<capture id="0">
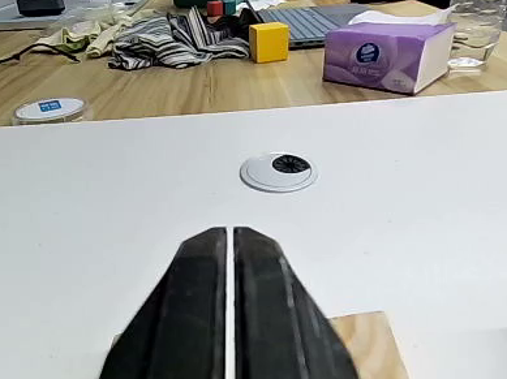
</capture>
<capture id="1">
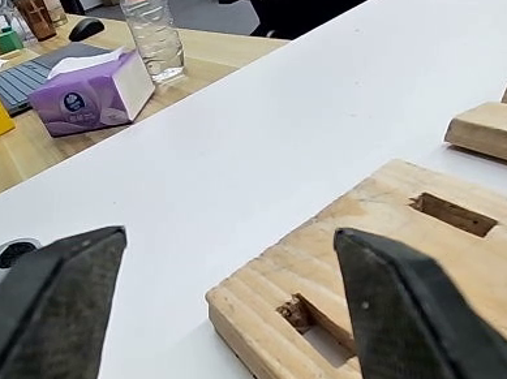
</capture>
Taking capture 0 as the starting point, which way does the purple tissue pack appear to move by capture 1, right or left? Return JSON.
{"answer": "left"}

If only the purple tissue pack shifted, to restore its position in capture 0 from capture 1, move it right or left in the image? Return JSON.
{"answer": "right"}

